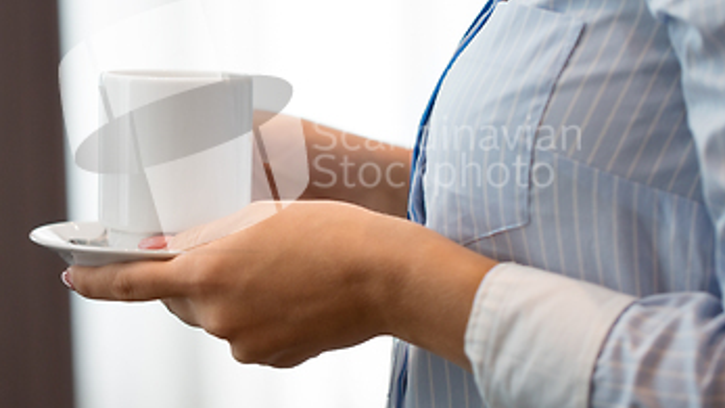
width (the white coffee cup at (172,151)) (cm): 8.9
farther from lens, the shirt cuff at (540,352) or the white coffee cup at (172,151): white coffee cup
